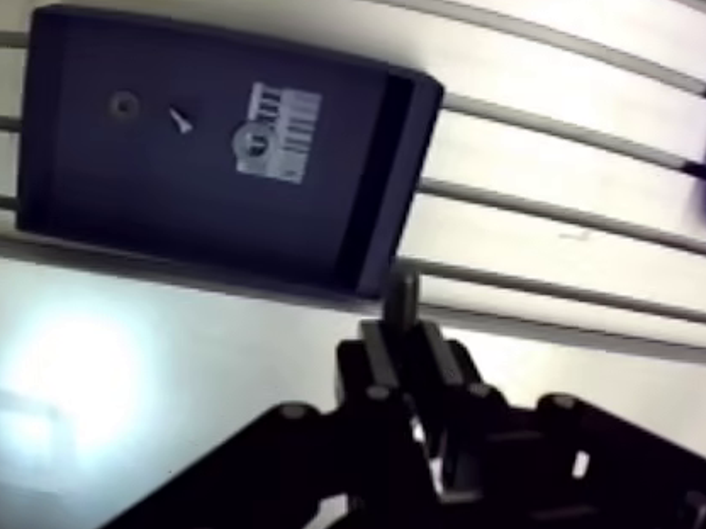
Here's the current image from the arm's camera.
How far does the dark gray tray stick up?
2.6 cm
